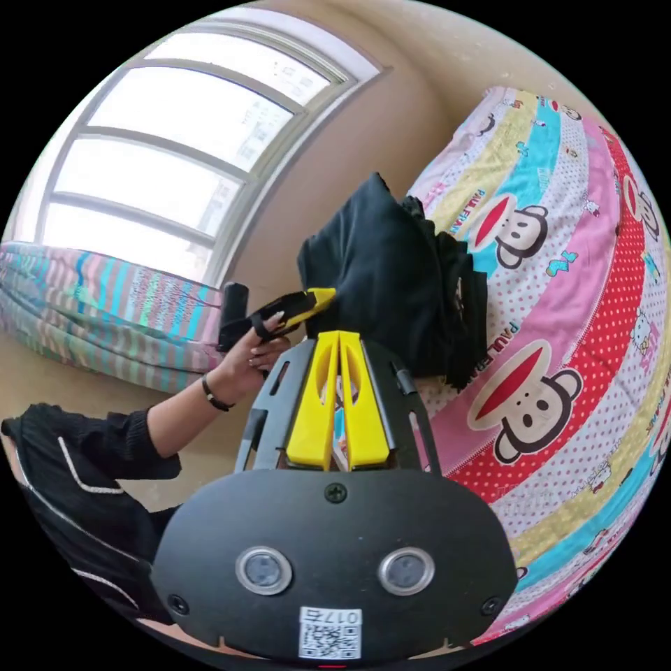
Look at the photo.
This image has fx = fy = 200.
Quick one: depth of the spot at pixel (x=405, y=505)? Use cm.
4.0 cm.
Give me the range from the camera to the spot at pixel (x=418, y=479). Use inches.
1.8 in.
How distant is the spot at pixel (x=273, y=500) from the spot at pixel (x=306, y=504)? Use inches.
0.4 in.
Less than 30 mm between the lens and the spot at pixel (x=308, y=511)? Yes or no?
No.
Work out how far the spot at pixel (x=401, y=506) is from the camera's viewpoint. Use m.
0.040 m.
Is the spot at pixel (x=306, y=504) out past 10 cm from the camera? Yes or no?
No.
